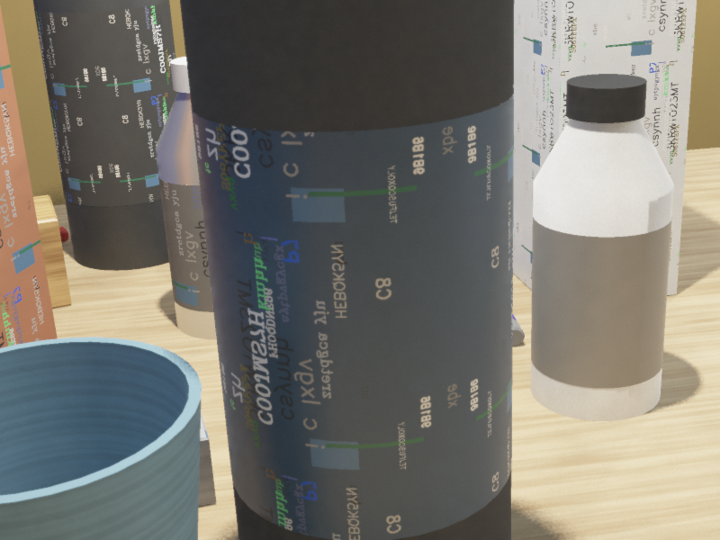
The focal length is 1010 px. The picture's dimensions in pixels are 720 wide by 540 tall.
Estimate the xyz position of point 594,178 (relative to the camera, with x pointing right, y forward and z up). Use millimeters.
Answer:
(88, 382, 34)

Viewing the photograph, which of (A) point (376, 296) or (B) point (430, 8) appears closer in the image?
(B) point (430, 8)

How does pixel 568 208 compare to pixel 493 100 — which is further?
pixel 568 208

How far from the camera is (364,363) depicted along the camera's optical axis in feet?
0.853

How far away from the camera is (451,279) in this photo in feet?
0.849

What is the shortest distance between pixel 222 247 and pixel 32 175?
0.737 metres

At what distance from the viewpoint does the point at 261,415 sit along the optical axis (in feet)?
0.910

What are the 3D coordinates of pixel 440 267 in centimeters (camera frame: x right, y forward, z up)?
(2.0, 25.6, 0.1)

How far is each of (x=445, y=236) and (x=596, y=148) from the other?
151 millimetres

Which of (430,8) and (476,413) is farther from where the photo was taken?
(476,413)

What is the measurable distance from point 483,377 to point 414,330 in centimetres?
3.0

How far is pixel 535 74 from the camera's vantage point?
0.501 meters

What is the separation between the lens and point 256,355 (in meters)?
0.271

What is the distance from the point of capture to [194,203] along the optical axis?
18.90 inches

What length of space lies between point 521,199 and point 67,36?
26.3 cm

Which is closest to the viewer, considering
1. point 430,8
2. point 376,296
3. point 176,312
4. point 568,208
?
point 430,8

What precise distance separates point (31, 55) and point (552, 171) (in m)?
0.654

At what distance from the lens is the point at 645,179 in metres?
0.382

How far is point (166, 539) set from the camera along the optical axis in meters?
0.234

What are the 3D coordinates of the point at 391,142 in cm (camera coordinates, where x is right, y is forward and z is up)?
(0.8, 24.0, 3.0)

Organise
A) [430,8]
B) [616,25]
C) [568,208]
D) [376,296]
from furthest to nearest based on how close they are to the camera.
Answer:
[616,25], [568,208], [376,296], [430,8]

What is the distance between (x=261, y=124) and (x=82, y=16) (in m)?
0.348

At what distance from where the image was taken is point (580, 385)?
1.342 feet
